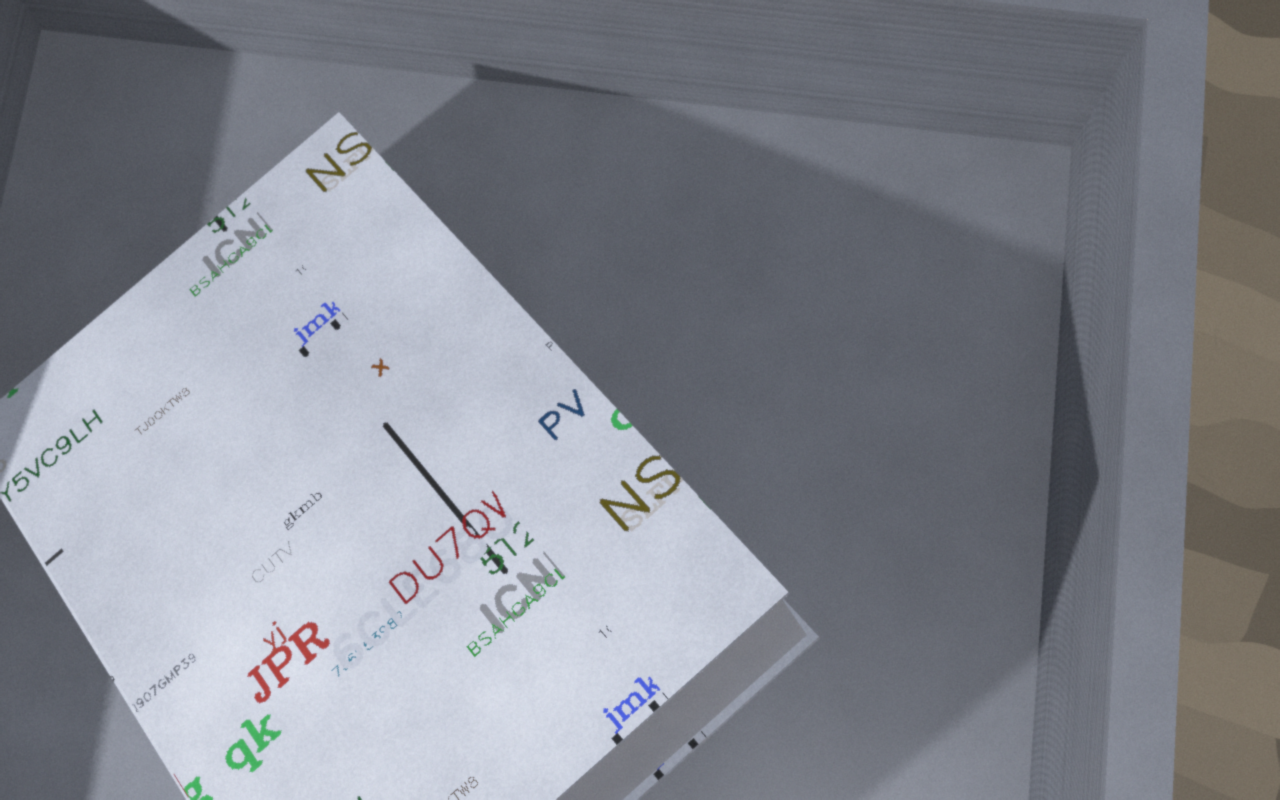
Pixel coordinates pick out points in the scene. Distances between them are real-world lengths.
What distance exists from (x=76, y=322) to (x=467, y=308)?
123 millimetres

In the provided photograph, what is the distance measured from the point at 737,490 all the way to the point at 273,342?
11.9cm

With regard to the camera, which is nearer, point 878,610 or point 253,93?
point 878,610

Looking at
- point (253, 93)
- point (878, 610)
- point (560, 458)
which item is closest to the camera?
point (560, 458)

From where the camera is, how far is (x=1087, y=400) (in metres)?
0.408

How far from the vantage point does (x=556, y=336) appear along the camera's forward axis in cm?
45.0

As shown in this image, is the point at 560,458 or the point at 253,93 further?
the point at 253,93

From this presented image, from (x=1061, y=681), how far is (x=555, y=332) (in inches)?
5.91

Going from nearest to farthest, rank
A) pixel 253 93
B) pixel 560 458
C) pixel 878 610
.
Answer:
1. pixel 560 458
2. pixel 878 610
3. pixel 253 93

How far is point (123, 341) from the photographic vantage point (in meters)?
0.414

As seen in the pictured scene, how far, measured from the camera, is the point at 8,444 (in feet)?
1.348

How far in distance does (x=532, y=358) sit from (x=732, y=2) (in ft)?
0.326

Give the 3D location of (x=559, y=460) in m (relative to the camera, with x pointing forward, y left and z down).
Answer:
(0.363, 0.016, 0.012)

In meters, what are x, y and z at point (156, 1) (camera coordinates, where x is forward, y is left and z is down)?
(0.446, 0.122, -0.100)

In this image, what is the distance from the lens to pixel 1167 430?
1.211 feet

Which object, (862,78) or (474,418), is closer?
(474,418)

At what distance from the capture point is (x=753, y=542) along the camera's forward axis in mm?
436

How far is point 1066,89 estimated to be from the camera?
431 millimetres

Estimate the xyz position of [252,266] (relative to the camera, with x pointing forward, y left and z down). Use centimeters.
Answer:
(41.2, 9.0, -3.1)

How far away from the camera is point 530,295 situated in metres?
0.452

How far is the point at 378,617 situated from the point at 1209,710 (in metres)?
0.205

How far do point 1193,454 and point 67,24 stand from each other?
31.1 centimetres

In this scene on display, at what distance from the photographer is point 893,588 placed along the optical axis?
0.433 m
